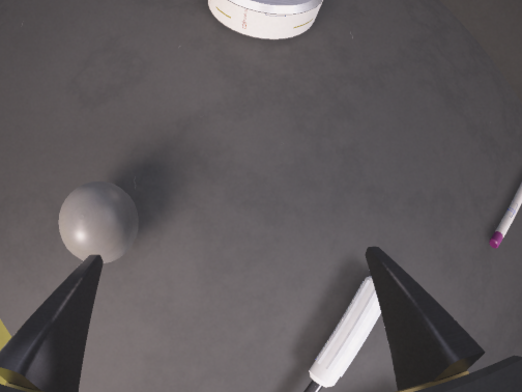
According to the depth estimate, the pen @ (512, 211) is 18 centimeters from the camera.
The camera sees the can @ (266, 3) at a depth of 15 centimeters.
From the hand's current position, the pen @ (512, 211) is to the right.
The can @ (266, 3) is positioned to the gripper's right.
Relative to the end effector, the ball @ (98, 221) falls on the left.
